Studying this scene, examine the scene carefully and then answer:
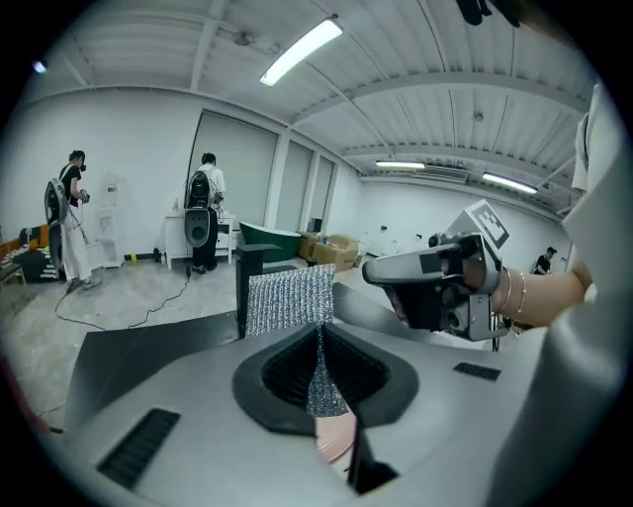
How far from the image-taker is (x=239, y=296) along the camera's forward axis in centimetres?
28.3

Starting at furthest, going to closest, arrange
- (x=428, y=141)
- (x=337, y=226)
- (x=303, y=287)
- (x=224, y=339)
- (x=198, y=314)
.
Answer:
1. (x=337, y=226)
2. (x=428, y=141)
3. (x=198, y=314)
4. (x=224, y=339)
5. (x=303, y=287)

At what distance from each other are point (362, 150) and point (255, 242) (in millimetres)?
3323

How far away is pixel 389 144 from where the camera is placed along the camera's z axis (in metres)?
2.690

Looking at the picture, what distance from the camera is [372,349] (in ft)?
0.229

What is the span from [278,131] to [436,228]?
4427 mm

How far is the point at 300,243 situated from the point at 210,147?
2551mm

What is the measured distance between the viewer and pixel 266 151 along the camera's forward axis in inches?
104.60

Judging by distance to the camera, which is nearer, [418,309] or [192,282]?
[418,309]

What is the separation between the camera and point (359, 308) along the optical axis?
1.498ft

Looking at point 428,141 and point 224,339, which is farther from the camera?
point 428,141

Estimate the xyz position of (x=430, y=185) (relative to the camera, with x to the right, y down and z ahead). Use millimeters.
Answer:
(3023, -1783, 3221)

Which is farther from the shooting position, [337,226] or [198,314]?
[337,226]

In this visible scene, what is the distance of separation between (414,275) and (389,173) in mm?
4927

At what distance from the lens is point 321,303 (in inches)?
4.84

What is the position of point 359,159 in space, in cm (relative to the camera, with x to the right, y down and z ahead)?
(119.8, -262.8, 375.8)

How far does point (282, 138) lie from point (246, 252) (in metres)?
3.450

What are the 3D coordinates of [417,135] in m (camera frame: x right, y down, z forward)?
(1.857, -2.169, 2.017)

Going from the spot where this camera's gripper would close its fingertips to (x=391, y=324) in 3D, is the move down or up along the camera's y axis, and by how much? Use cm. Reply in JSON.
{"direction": "down", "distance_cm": 16.2}

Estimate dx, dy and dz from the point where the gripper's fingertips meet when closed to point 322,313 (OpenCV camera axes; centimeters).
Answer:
(-0.3, -0.3, 0.9)

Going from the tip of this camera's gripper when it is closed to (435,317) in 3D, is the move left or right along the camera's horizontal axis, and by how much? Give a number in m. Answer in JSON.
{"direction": "right", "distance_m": 0.131}

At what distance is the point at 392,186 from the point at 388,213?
852mm

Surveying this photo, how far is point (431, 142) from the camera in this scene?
6.711 ft

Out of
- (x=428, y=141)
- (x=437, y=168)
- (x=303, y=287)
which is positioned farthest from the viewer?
(x=437, y=168)

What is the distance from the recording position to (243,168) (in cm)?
249.3

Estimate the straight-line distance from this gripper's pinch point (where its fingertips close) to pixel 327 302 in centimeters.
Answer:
1.7

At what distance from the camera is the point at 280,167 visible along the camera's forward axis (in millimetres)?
2881
